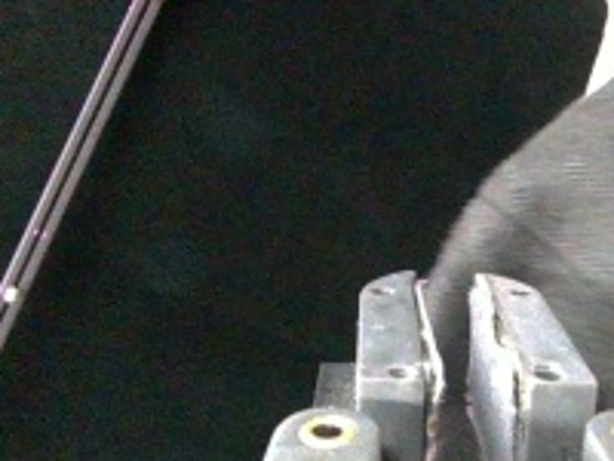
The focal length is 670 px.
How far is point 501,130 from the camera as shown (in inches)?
51.34

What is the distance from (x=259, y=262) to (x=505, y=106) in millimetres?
567

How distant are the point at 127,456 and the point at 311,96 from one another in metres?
0.73

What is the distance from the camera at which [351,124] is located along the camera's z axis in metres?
1.24

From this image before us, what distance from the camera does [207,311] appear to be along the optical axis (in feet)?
4.02

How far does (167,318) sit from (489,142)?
695 mm

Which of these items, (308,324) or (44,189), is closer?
(44,189)

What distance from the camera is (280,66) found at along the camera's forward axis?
3.909 ft

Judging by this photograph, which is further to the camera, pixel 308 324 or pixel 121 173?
pixel 308 324

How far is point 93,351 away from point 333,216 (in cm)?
48.2

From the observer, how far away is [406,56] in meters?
1.24

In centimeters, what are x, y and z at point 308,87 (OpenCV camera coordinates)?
(0.7, -25.0, 120.8)

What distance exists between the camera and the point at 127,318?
46.97 inches

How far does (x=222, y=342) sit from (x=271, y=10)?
58.8 centimetres

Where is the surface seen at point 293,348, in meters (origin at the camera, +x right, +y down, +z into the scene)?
(-0.024, 0.227, 1.274)

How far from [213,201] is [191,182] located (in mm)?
48

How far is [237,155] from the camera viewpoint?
3.920ft

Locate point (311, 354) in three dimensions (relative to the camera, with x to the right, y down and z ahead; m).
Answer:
(0.011, 0.241, 1.284)

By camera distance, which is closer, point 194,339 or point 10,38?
point 10,38

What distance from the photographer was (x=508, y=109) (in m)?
1.30

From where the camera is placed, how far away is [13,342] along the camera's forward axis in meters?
1.15
